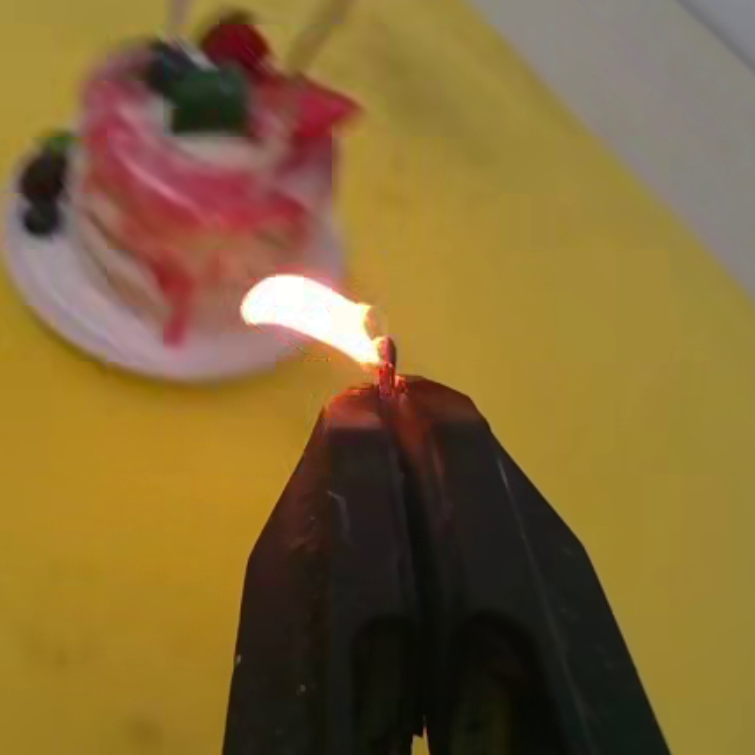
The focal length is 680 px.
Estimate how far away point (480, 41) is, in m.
0.399
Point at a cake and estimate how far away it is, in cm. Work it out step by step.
Position in the image: (188, 211)
Edge pixels: (85, 85), (303, 256)
Span in the image = √((303 − 85)² + (256 − 85)²) = 277 px
Physical span ≈ 8.4 cm
Distance = focal length × physical span ÷ span in the image = 680 × 8.4 ÷ 277 = 20.6 cm
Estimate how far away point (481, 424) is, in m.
0.081
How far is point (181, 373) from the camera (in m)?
0.219
